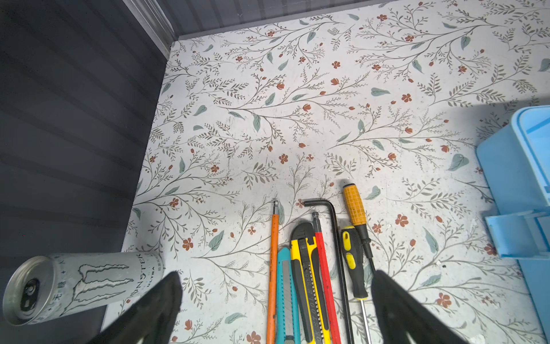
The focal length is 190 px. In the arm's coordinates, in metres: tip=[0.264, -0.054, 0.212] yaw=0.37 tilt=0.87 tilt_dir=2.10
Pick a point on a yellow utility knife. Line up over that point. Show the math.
Yellow utility knife: at (307, 283)
Where the gripper would land: (297, 267)
Gap right in the picture ≈ 0.011 m
Gap up in the picture ≈ -0.018 m
Picture right, in the arm's axes = (cos(yaw), sin(yaw)) = (cos(0.37), sin(0.37)) = (0.932, 0.362)
Picture up, in the arm's axes = (-sin(yaw), cos(yaw)) = (-0.362, 0.932)
Move = gap right × picture right + gap up × picture up = 0.011 × (0.932, 0.362) + (-0.018) × (-0.362, 0.932) = (0.017, -0.013) m
Goal = tip + move = (0.264, -0.054) + (0.017, -0.013) = (0.281, -0.067) m
Length of the move = √(0.017² + (-0.013)²) = 0.021 m
Lined up before moving (within 0.02 m)? 0.021 ≥ 0.02, so no
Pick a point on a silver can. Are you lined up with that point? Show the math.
Silver can: at (80, 285)
Where the gripper would land: (297, 267)
Gap right in the picture ≈ -0.213 m
Gap up in the picture ≈ -0.013 m
Picture right, in the arm's axes = (cos(yaw), sin(yaw)) = (cos(0.37), sin(0.37)) = (0.932, 0.362)
Picture up, in the arm's axes = (-sin(yaw), cos(yaw)) = (-0.362, 0.932)
Move = gap right × picture right + gap up × picture up = -0.213 × (0.932, 0.362) + (-0.013) × (-0.362, 0.932) = (-0.194, -0.089) m
Goal = tip + move = (0.264, -0.054) + (-0.194, -0.089) = (0.070, -0.143) m
Length of the move = √((-0.194)² + (-0.089)²) = 0.213 m
Lined up (within 0.02 m)? 0.213 ≥ 0.02, so no
